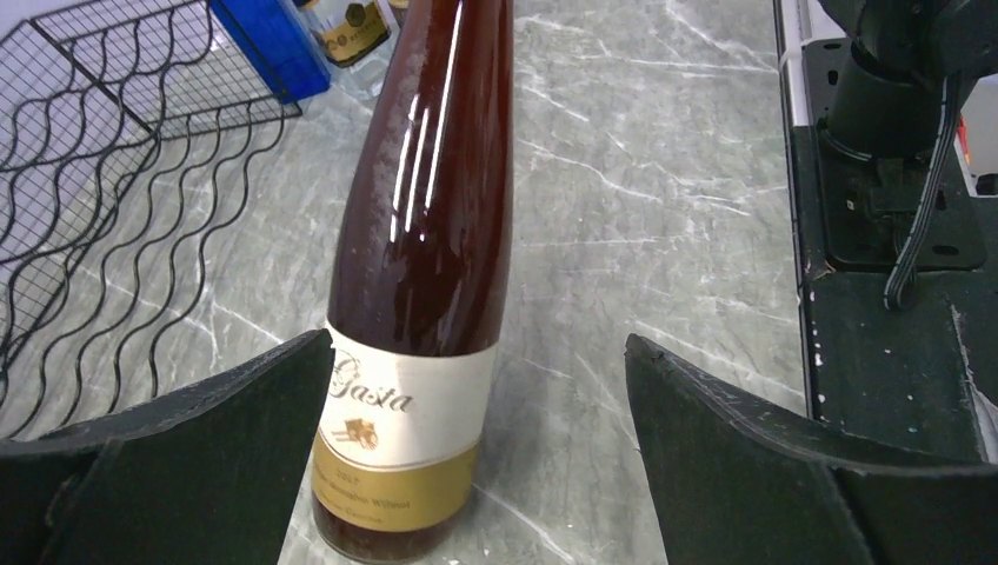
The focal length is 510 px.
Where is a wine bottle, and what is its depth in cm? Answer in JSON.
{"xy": [420, 265], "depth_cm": 17.8}
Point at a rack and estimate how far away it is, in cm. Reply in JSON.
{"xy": [144, 112], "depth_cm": 58.3}
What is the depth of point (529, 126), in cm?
41.9
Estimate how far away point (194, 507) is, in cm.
8.3
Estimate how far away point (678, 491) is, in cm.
10.6
